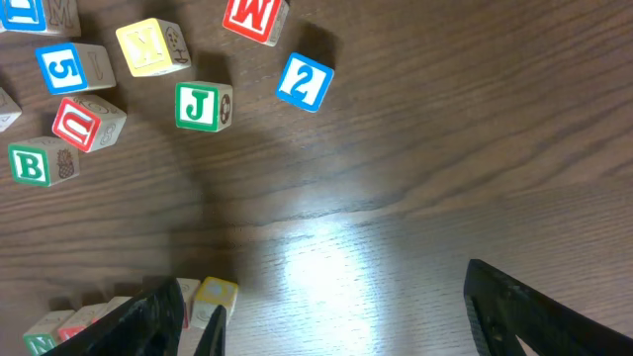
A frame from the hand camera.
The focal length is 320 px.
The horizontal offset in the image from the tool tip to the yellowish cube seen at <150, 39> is 10.5 centimeters to the left.
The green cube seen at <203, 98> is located 16.4 centimeters from the end effector's fingertips.
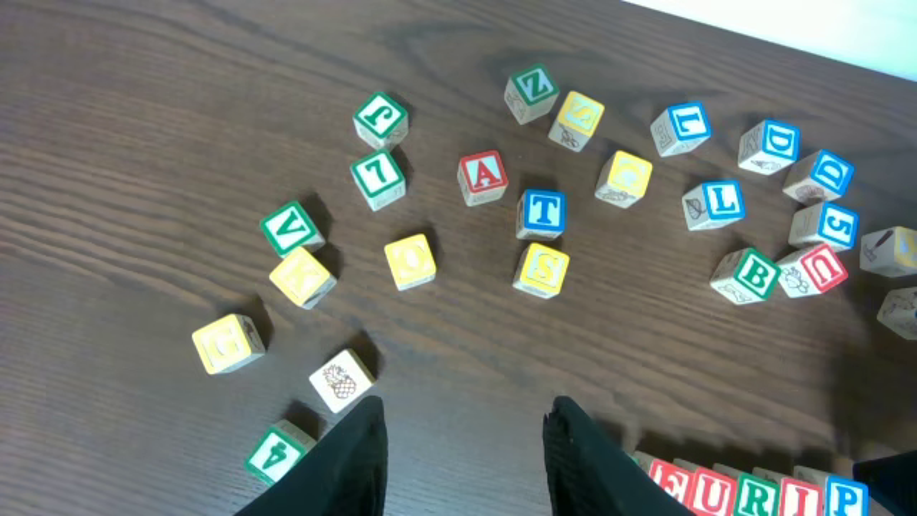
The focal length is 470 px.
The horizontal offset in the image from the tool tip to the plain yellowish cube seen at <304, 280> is 10.6 centimeters to the left.
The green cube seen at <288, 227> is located 26.1 centimeters from the end effector's fingertips.
